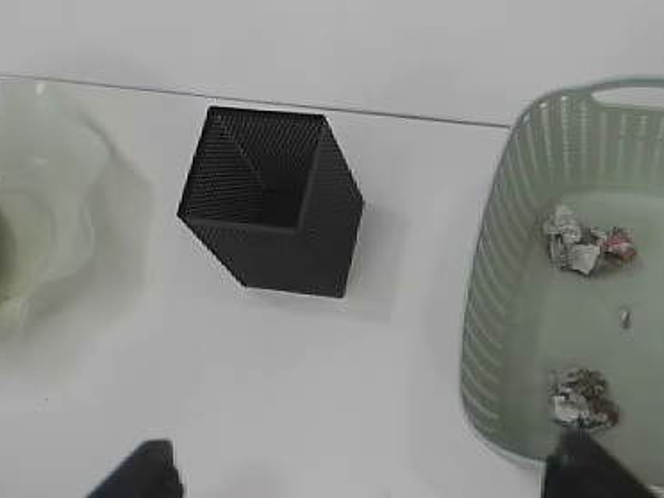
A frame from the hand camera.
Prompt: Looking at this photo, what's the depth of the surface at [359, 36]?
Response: 0.648 m.

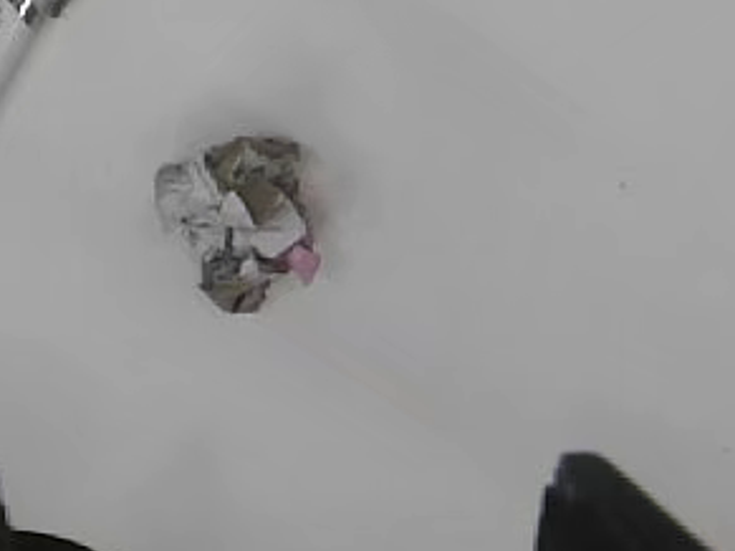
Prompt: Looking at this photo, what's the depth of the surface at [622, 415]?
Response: 0.316 m.

